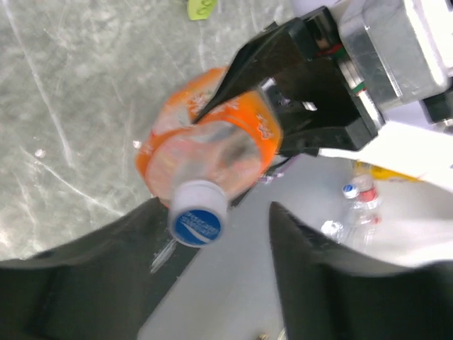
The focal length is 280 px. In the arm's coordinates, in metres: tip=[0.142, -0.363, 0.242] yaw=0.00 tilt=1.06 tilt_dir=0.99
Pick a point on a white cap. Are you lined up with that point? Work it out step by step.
White cap: pixel (199, 207)
Going straight down, the gripper lands at: (214, 204)
Error right in the image ≈ -0.016 m
Error up in the image ≈ 0.002 m
Image right, in the arm's axes = (cos(yaw), sin(yaw)) = (cos(0.00), sin(0.00)) = (1.000, 0.000)
Image up, in the arm's axes = (-sin(yaw), cos(yaw)) = (0.000, 1.000)
Move = error right × image right + error up × image up = -0.016 × (1.000, 0.000) + 0.002 × (0.000, 1.000) = (-0.016, 0.002) m
New position = tip + move = (0.142, -0.363) + (-0.016, 0.002) = (0.126, -0.361) m
Distance to move = √((-0.016)² + 0.002²) = 0.016 m
Lined up (within 0.02 m)? 0.016 < 0.02, so yes
